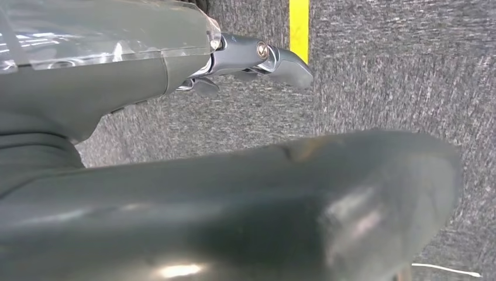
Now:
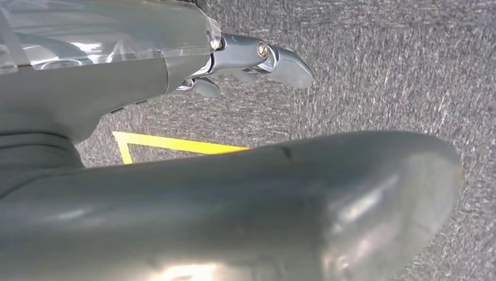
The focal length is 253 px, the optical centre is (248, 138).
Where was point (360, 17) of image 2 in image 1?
out of view
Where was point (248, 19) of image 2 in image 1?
out of view
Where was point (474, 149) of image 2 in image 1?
out of view
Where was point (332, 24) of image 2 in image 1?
out of view
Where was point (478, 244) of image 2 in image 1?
out of view
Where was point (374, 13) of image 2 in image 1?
out of view
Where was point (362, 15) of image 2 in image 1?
out of view
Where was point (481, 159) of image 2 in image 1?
out of view
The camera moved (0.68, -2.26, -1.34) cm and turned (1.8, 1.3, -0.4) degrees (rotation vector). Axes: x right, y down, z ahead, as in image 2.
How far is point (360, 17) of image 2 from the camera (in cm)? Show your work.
Same point in image 1: out of view, so can't triangulate
Estimated depth ≈ 26.1 cm
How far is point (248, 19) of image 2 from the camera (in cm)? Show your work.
Same point in image 1: out of view, so can't triangulate
Estimated depth ≈ 28.7 cm
